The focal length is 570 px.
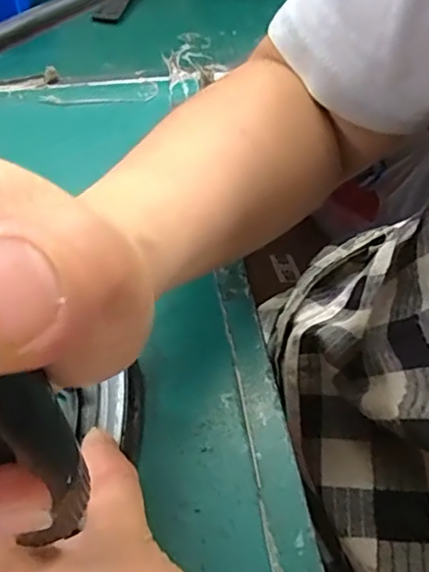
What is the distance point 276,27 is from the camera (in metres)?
0.28

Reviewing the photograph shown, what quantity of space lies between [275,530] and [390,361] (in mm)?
135

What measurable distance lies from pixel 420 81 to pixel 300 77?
5.4cm

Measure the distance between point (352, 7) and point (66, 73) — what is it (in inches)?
10.11

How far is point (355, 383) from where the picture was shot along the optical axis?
0.37 m

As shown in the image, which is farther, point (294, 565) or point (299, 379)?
point (299, 379)

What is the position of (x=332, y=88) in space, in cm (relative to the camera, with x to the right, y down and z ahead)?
(5.5, -9.3, 26.8)

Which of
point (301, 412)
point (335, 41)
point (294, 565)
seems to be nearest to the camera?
point (294, 565)

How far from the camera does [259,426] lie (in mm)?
266

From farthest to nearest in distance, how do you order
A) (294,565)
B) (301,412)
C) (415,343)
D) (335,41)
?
(301,412) > (415,343) > (335,41) > (294,565)

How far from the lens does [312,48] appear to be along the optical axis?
26.8 centimetres

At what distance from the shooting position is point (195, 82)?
1.404ft

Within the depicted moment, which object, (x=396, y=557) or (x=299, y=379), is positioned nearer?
(x=396, y=557)

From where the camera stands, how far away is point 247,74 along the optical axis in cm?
28.4

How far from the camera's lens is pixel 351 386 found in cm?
37.0

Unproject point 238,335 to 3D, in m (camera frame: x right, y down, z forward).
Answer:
(0.011, 0.024, 0.295)

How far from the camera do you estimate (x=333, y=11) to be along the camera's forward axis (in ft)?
0.84

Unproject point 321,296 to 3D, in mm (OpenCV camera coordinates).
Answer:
(86, 7, 483)

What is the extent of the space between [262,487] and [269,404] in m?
0.04

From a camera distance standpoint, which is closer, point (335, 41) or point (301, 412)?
point (335, 41)

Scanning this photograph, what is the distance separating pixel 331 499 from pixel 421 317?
0.448 ft

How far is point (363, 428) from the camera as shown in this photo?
383mm

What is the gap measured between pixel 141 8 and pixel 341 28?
0.30 metres
